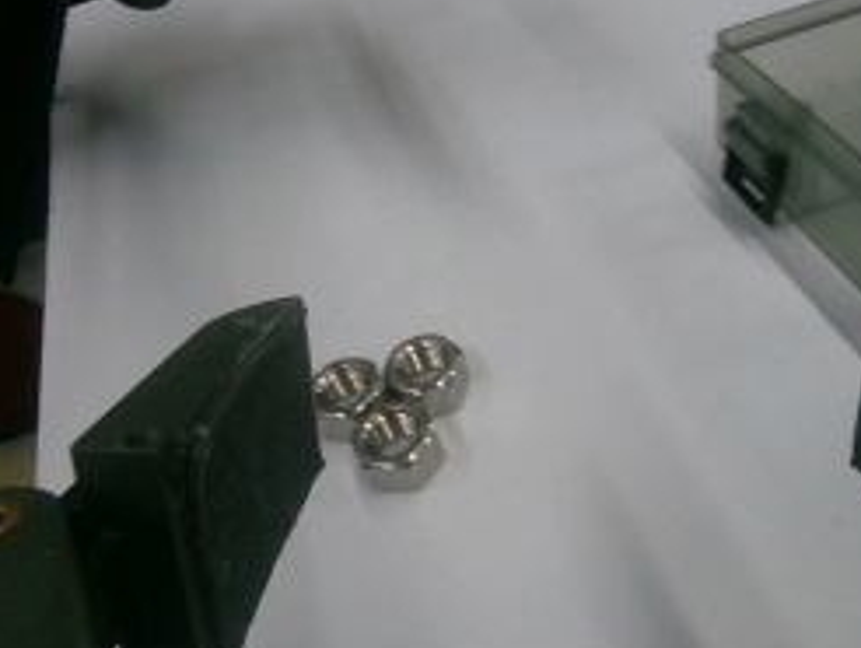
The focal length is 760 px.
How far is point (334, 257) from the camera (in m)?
0.262
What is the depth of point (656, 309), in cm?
22.6
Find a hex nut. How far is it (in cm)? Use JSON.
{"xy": [348, 380], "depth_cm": 21.1}
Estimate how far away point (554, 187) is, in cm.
27.2
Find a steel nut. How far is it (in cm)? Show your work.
Pixel: (425, 362)
Edge pixels: (392, 351), (466, 391)
Size in pixels = sqrt((466 - 392)^2 + (391 - 351)^2) = 84 px
True size ≈ 2.3 cm
Depth = focal length * true size / size in pixels = 760 * 2.3 / 84 = 20.8 cm
